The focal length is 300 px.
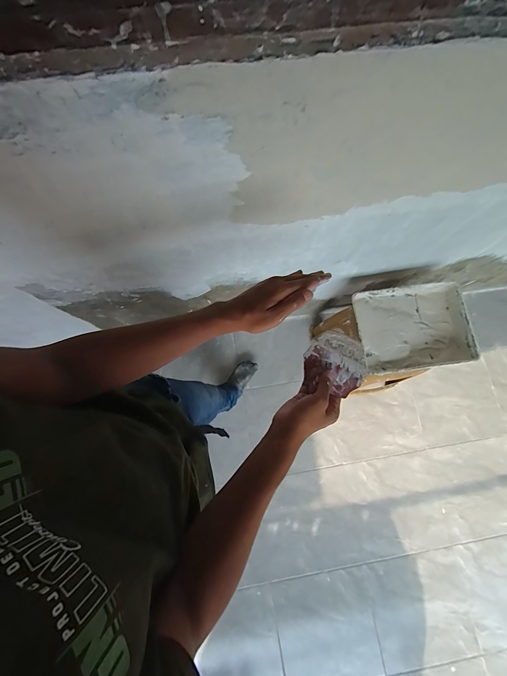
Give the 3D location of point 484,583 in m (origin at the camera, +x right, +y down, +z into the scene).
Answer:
(0.938, 0.999, 1.229)

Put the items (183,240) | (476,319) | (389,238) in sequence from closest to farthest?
(183,240), (389,238), (476,319)

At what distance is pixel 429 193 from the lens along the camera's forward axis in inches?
25.46

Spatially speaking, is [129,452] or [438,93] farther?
[438,93]

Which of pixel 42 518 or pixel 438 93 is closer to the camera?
pixel 42 518

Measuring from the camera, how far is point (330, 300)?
1.31 metres

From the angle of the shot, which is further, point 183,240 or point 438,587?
point 438,587

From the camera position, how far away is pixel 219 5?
0.32 meters

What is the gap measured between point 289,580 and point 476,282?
1.51 metres

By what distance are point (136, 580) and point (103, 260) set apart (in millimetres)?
662

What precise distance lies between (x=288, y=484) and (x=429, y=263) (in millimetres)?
1040

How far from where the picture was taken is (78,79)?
0.33 metres

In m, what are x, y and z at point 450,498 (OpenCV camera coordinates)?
(0.849, 0.694, 1.304)

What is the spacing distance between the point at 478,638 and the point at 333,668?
1.909 ft

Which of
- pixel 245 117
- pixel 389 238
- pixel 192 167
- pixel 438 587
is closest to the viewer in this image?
pixel 245 117

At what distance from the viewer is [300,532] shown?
4.162 ft

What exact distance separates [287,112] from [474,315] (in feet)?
4.84

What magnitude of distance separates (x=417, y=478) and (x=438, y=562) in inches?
12.94

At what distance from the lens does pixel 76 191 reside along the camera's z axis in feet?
1.60

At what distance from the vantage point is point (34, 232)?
574 mm

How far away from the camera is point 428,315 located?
102.1 cm

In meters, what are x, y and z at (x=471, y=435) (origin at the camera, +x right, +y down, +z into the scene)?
(0.975, 0.438, 1.355)

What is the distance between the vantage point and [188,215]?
0.60m
